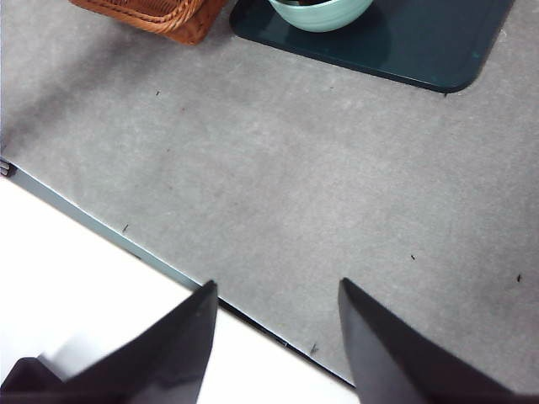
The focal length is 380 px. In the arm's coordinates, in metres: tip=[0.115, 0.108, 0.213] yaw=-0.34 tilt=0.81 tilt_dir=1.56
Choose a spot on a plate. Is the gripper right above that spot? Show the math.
Plate: at (421, 43)
Going straight down, the gripper lands at: (355, 329)
Gap right in the picture ≈ 0.079 m
Gap up in the picture ≈ 0.253 m
Picture right, in the arm's axes = (cos(yaw), sin(yaw)) = (cos(-0.34), sin(-0.34)) = (0.943, -0.333)
Picture up, in the arm's axes = (-sin(yaw), cos(yaw)) = (0.333, 0.943)
Move = gap right × picture right + gap up × picture up = 0.079 × (0.943, -0.333) + 0.253 × (0.333, 0.943) = (0.159, 0.212) m
Target = tip + move = (0.115, 0.108) + (0.159, 0.212) = (0.274, 0.320) m
Distance to move = √(0.159² + 0.212²) = 0.265 m
Lined up (within 0.02 m)? 0.265 ≥ 0.02, so no
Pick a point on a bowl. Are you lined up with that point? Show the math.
Bowl: at (320, 13)
Going straight down, the gripper lands at: (355, 329)
Gap right in the picture ≈ -0.004 m
Gap up in the picture ≈ 0.253 m
Picture right, in the arm's axes = (cos(yaw), sin(yaw)) = (cos(-0.34), sin(-0.34)) = (0.943, -0.333)
Picture up, in the arm's axes = (-sin(yaw), cos(yaw)) = (0.333, 0.943)
Move = gap right × picture right + gap up × picture up = -0.004 × (0.943, -0.333) + 0.253 × (0.333, 0.943) = (0.080, 0.240) m
Target = tip + move = (0.115, 0.108) + (0.080, 0.240) = (0.195, 0.348) m
Distance to move = √(0.080² + 0.240²) = 0.253 m
Lined up (within 0.02 m)? 0.253 ≥ 0.02, so no
